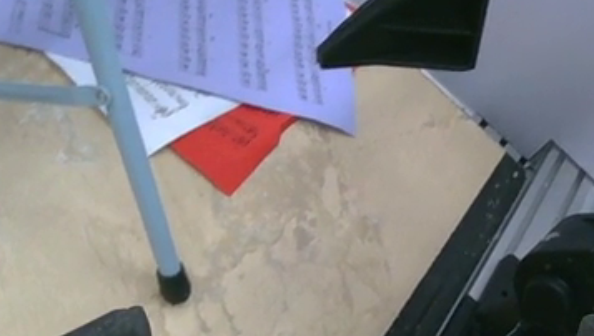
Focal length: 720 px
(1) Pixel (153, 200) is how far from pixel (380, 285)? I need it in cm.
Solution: approx. 21.2cm
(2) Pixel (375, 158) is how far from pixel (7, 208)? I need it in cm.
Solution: approx. 30.3cm
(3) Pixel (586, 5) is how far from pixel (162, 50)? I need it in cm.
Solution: approx. 40.1cm
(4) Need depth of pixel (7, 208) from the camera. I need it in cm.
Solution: approx. 46.8cm
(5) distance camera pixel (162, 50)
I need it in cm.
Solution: approx. 59.9cm
